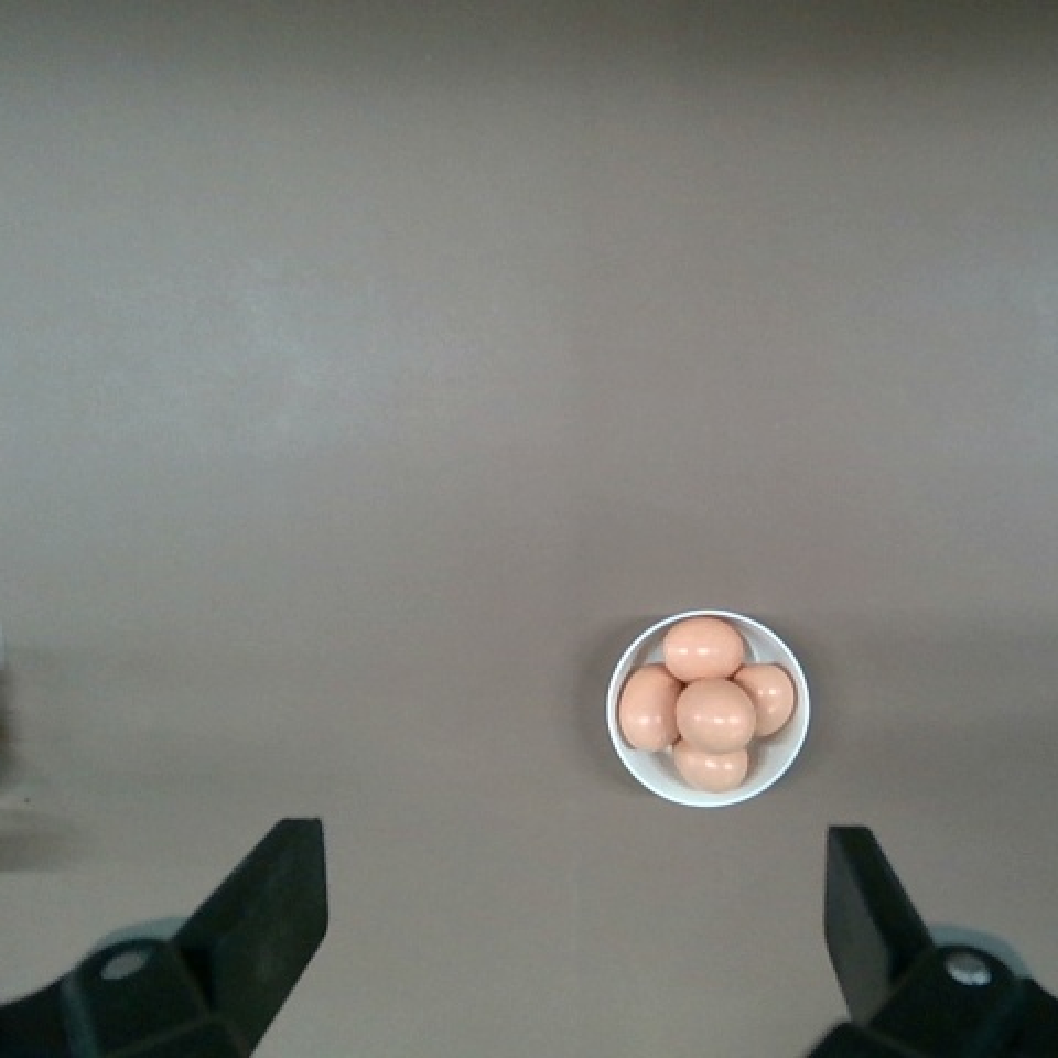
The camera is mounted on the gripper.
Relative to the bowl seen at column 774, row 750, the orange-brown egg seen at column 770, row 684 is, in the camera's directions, 0.5 centimetres to the left, 4.3 centimetres up and 1.6 centimetres back.
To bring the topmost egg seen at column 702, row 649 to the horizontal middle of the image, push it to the left.
